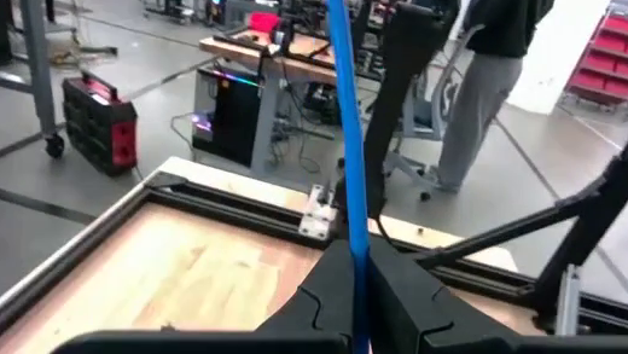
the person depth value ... 2.17m
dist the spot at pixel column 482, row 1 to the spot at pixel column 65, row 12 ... 4.62m
